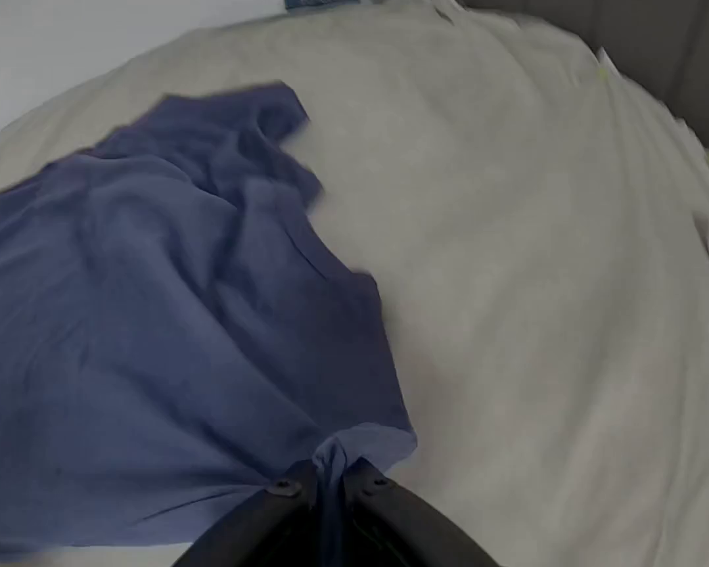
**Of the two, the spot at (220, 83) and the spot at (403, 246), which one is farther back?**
Out of the spot at (220, 83) and the spot at (403, 246), the one further from the camera is the spot at (220, 83).

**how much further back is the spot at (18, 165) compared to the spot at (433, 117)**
Behind the spot at (433, 117), at a greater camera distance, sits the spot at (18, 165), by 4.9 cm.

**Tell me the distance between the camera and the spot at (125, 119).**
The camera depth at the spot at (125, 119) is 36.4 cm.

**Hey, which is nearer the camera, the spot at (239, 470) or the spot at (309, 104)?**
For the spot at (239, 470) versus the spot at (309, 104), closer to the camera is the spot at (239, 470).

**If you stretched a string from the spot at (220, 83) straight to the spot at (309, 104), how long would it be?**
The distance separating the spot at (220, 83) and the spot at (309, 104) is roughly 14.8 cm.

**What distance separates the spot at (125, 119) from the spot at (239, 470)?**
The segment joining the spot at (125, 119) and the spot at (239, 470) has a length of 41.8 cm.

